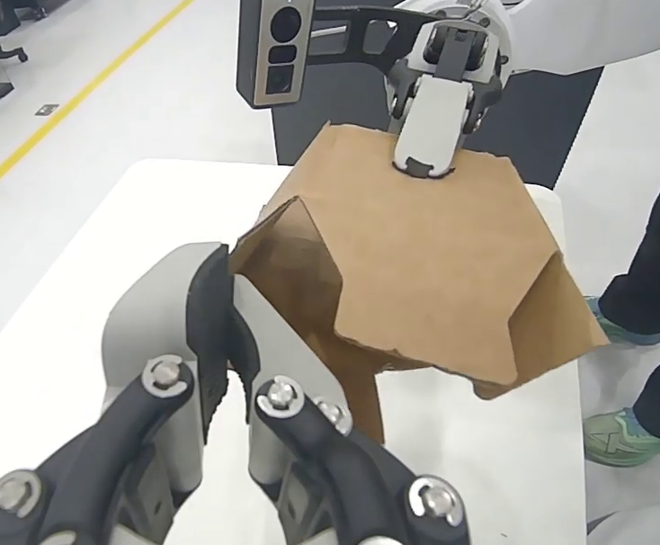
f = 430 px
* **the surface at (251, 182) range from camera:** 61cm.
* **table position in the image:** (40, 343)
